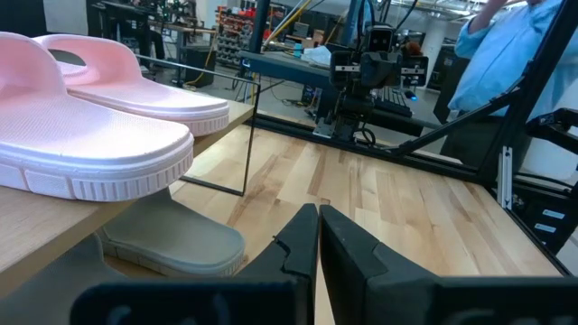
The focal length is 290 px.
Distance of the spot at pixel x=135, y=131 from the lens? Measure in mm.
The camera is 187 mm from the spot at pixel x=135, y=131.
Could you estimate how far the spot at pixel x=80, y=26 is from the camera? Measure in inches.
It's roughly 150.2 in from the lens.
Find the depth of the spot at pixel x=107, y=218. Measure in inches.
It's roughly 6.5 in from the lens.
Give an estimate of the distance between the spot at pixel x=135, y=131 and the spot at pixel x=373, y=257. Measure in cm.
About 17.5 cm, straight-line.
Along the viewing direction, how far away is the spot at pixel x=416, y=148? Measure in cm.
Roughly 73.0 cm from the viewpoint.
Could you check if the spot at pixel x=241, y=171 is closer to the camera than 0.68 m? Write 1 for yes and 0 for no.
1
